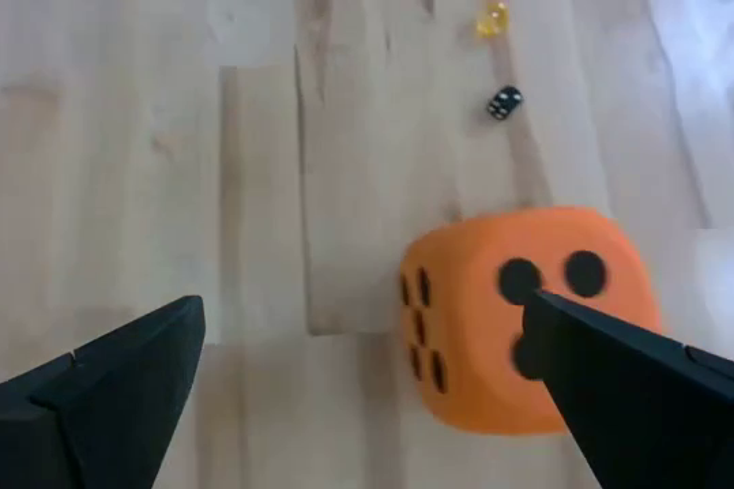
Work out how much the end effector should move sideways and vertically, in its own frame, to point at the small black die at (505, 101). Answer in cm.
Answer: right: 9 cm; up: 4 cm
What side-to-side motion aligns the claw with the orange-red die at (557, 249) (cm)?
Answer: right: 7 cm
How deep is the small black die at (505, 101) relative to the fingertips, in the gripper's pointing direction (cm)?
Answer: 16 cm
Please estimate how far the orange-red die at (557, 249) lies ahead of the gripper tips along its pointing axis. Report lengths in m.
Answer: 0.05 m
